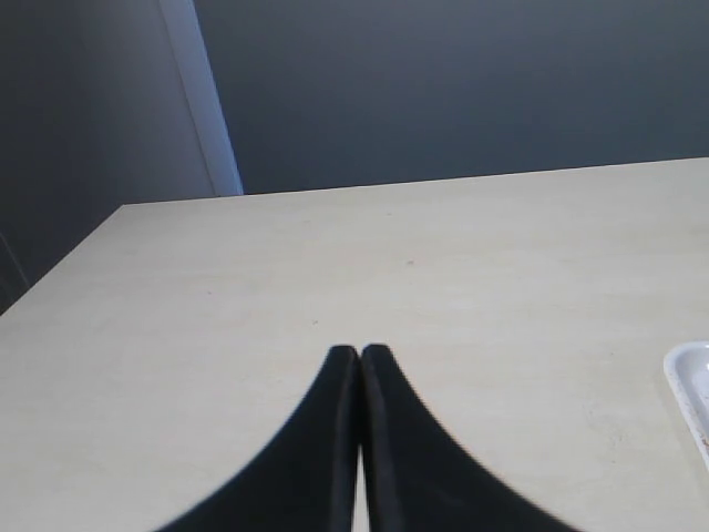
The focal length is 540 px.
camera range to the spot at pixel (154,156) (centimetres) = 102.1
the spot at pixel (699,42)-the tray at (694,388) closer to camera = tray at (694,388)
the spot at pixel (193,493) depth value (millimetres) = 337
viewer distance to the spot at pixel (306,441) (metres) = 0.079
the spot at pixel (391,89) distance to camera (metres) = 0.926
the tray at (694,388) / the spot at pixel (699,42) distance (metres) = 0.704
